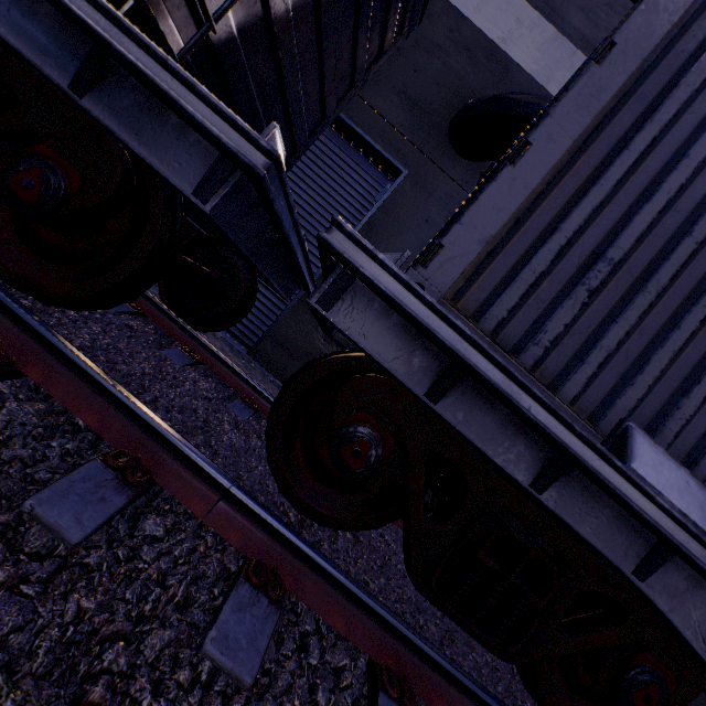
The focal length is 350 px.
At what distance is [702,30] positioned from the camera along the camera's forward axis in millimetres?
1949

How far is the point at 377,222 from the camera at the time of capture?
6609mm

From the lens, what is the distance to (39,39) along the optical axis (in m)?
1.55

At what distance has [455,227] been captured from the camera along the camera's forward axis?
1.80m

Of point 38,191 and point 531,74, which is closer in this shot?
point 38,191

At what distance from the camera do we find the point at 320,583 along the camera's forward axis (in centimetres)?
169

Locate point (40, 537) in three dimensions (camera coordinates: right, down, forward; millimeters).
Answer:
(-1022, 604, 1153)

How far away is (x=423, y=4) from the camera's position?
14.0 ft

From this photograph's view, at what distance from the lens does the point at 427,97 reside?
666cm

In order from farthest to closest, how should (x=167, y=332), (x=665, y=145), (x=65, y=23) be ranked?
(x=167, y=332) → (x=665, y=145) → (x=65, y=23)

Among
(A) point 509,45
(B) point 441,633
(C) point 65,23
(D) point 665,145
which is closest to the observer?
(C) point 65,23

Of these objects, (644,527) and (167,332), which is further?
(167,332)

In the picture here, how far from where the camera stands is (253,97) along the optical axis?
9.74 ft

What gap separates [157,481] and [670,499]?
2417 millimetres

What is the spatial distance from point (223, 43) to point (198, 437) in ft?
8.65

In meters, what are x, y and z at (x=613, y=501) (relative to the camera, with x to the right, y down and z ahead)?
(1.33, 0.76, 1.80)

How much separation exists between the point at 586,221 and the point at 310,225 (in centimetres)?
569

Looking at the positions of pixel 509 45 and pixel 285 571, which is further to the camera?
pixel 509 45

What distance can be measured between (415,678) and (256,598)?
0.91m

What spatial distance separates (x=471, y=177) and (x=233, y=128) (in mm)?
6383

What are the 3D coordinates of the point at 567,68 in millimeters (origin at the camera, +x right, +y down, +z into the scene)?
(4134, -5473, 6801)

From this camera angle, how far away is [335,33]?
3.27m

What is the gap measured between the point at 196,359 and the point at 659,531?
3633 mm
